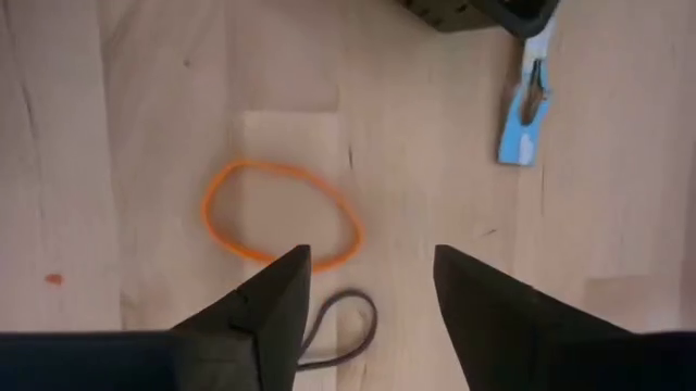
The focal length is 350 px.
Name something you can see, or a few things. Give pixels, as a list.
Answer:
- orange rubber band (281, 212)
- brown rubber band (347, 325)

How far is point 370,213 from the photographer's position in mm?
163

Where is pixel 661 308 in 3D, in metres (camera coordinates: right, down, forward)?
(0.188, 0.066, 0.206)

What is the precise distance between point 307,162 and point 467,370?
101 mm

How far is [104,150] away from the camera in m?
0.139

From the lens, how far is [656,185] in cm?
19.5

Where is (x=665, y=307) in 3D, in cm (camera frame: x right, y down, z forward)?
(19.0, 6.5, 20.7)

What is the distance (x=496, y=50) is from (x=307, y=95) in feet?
0.305

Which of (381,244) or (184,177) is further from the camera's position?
(381,244)

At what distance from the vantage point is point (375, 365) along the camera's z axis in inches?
6.81

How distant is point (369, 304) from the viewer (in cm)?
16.9

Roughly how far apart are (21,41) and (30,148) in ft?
0.128

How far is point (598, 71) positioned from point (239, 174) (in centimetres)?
18.6

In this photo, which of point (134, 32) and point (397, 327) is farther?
point (397, 327)

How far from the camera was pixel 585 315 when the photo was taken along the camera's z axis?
0.214 ft

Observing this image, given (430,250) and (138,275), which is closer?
(138,275)

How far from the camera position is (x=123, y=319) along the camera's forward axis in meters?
0.148

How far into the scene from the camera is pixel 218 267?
0.153 meters
